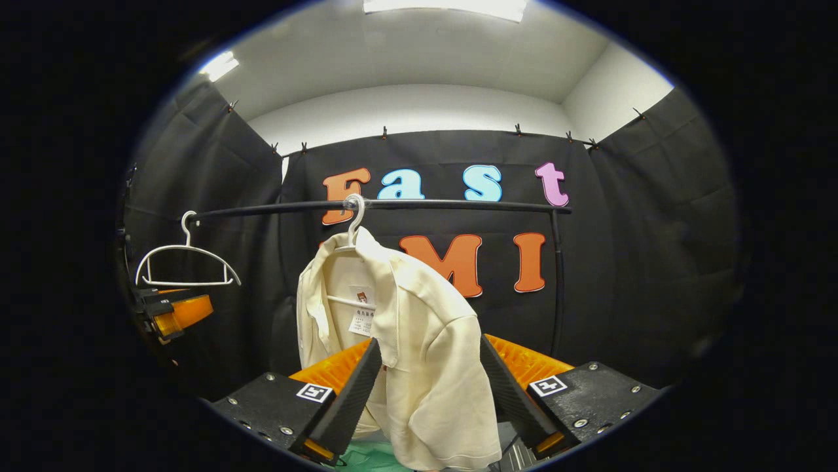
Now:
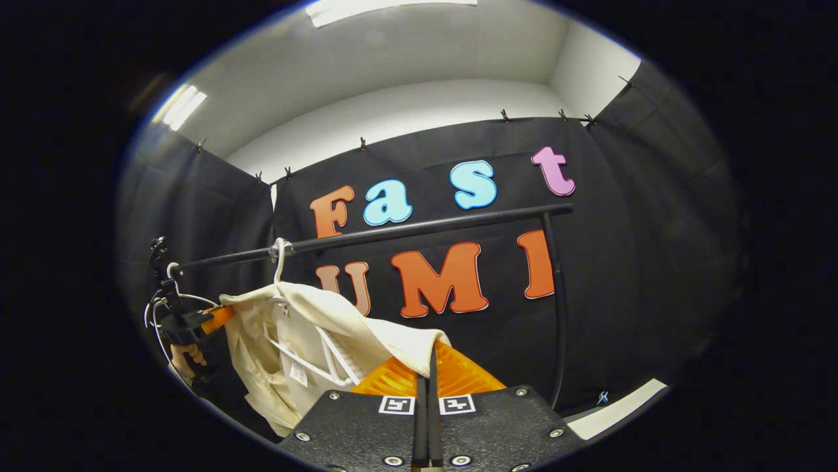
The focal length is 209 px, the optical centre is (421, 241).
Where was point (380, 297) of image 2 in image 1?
hidden
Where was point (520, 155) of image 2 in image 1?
[526, 166]
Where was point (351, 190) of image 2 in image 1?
[367, 173]
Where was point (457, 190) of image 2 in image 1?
[467, 188]
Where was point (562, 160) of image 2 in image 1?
[561, 176]
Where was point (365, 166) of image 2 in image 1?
[384, 154]
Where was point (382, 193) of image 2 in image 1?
[398, 180]
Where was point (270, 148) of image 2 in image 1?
[286, 122]
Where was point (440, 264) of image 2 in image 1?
[444, 251]
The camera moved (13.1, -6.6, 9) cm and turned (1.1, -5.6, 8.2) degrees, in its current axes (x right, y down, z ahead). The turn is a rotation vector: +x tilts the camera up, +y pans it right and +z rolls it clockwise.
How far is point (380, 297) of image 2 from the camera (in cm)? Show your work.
In image 1: hidden, so can't triangulate
Depth by eye ≈ 90.9 cm
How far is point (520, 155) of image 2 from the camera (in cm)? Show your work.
In image 1: (526, 166)
Lens distortion: too large to triangulate
Depth by eye ≈ 92.3 cm
